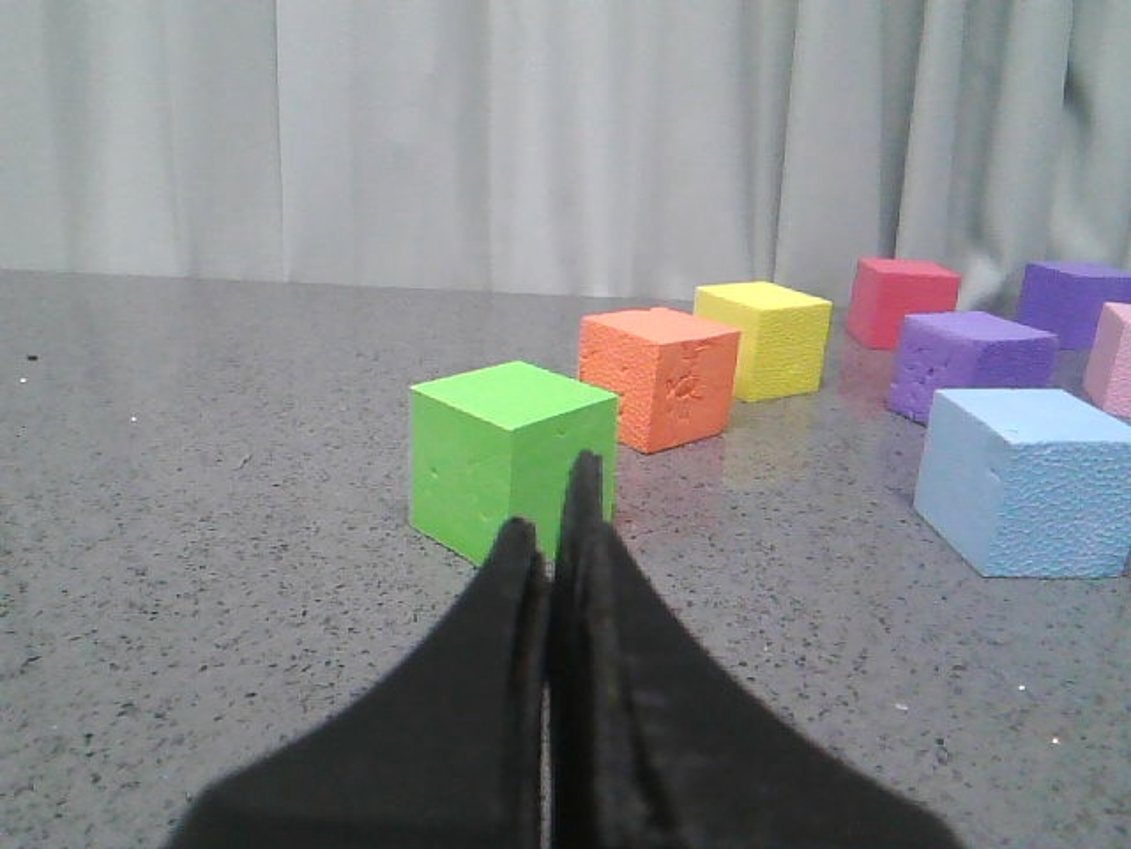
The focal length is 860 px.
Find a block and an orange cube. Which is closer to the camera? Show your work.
Block: at (1022, 487), depth ≈ 33.5 cm
Orange cube: at (668, 361), depth ≈ 43.5 cm
Depths: 33.5 < 43.5
Answer: block
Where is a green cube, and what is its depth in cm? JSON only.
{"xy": [500, 432], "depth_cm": 31.0}
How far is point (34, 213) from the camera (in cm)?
76.5
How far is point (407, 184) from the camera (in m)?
0.76
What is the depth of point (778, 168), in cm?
76.7
